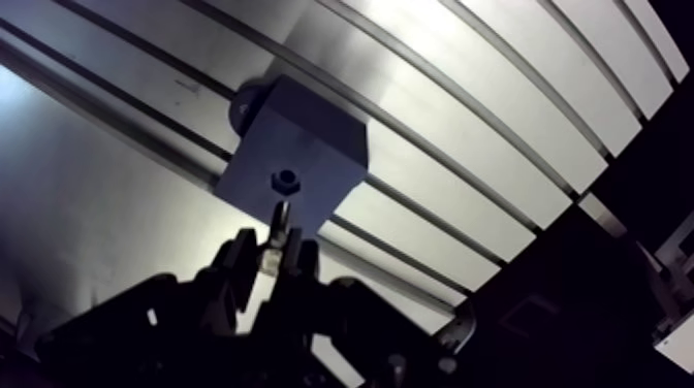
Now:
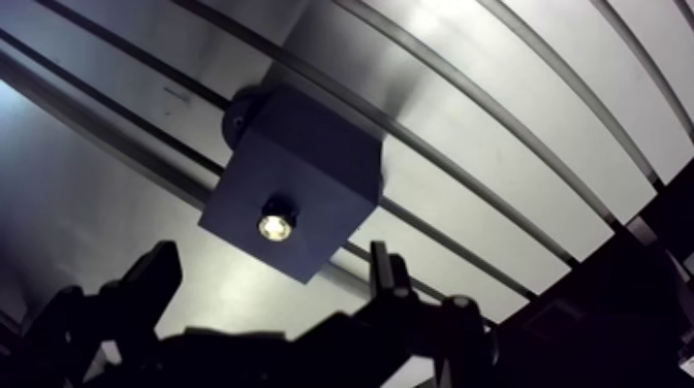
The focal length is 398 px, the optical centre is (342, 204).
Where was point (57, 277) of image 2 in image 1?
[56, 267]
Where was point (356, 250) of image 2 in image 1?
[343, 223]
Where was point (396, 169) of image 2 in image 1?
[378, 148]
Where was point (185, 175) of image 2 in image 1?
[190, 160]
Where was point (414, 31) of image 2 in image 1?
[390, 29]
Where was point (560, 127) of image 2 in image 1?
[516, 108]
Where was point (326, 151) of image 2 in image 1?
[323, 126]
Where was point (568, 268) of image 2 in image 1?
[533, 236]
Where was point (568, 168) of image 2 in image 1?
[526, 144]
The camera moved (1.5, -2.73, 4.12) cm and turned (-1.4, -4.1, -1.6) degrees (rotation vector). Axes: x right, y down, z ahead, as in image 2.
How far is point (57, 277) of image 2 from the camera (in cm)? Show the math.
Match in image 1: (56, 267)
Lens distortion: too large to triangulate
Depth by eye ≈ 37.6 cm
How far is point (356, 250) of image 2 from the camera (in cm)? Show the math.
Match in image 1: (343, 223)
Lens distortion: small
Without the rotation = (343, 223) rotated by (1.4, 4.1, 1.6) degrees = (371, 214)
Parallax in y = 214 - 250 = -36 px
Pixels from centre = 214 - 204 = 10 px
Depth = (focal length * move down - pixels from centre * move ahead) / parallax = (398 * (-2.73) - 10 * 4.12) / (-36) = (-1086.54 - 41.2) / (-36) = -1127.74 / (-36) = 31.3 cm
